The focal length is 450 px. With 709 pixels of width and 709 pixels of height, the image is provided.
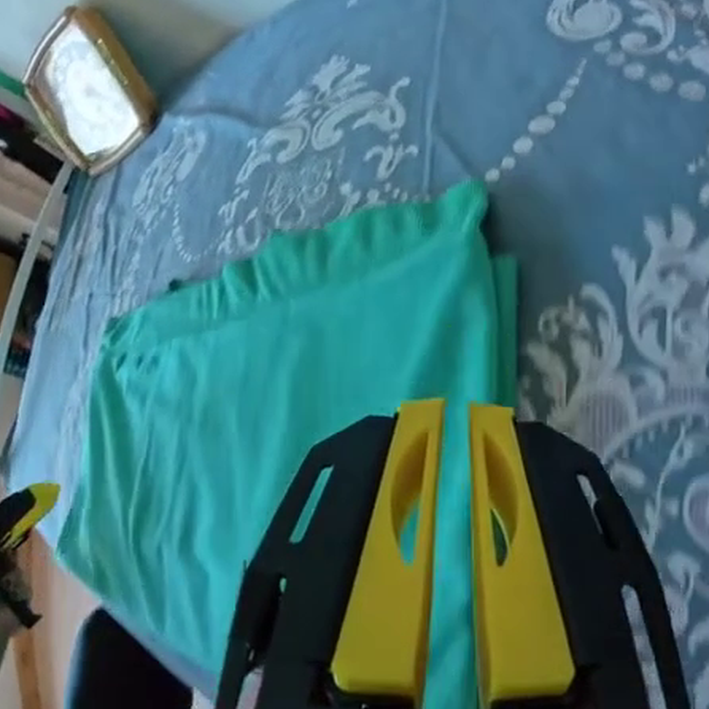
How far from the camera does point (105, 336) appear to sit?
2.642 ft

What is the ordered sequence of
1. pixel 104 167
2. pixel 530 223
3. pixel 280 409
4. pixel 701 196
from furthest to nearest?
pixel 104 167
pixel 280 409
pixel 530 223
pixel 701 196

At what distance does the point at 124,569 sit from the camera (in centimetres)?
53.6

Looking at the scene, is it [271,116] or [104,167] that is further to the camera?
[104,167]

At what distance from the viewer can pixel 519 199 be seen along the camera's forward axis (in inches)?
14.10

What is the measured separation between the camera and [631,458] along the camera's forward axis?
240mm

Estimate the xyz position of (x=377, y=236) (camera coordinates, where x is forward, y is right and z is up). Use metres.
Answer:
(0.414, 0.019, 0.111)

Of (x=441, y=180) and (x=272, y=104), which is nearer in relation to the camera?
(x=441, y=180)

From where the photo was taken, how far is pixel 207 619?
1.392 feet

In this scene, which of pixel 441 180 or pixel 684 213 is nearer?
pixel 684 213

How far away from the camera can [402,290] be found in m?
0.37

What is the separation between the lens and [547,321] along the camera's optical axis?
0.31m

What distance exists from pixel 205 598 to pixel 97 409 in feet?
1.44

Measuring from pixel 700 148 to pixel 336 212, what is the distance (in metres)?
0.38

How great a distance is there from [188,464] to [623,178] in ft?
1.75

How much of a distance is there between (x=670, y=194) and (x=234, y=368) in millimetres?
458

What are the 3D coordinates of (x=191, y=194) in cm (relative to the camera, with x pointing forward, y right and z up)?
(80.0, -30.9, 29.7)

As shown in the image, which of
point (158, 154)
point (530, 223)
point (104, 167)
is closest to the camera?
point (530, 223)

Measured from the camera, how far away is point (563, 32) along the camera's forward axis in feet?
1.29

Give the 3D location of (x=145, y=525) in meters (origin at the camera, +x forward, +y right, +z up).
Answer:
(0.523, -0.277, -0.205)

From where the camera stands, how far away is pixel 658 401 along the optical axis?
0.785 ft

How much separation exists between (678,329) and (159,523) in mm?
576

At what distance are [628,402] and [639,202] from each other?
0.16 metres
